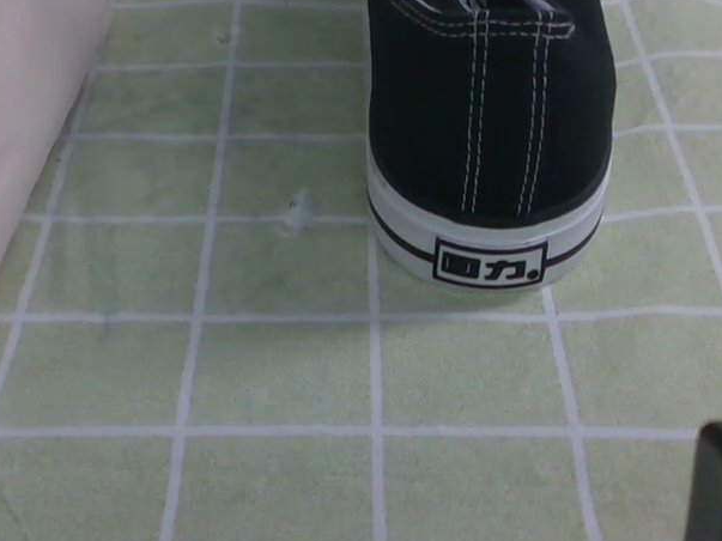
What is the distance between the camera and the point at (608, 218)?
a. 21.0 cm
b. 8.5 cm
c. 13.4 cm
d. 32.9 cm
d. 32.9 cm
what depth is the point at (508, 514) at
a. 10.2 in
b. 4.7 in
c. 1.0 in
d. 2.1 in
a. 10.2 in
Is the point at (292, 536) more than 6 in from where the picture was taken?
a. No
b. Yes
b. Yes
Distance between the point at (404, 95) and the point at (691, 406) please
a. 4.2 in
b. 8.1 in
a. 4.2 in
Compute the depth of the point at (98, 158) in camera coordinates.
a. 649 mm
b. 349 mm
b. 349 mm
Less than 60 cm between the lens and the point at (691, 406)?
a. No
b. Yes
b. Yes
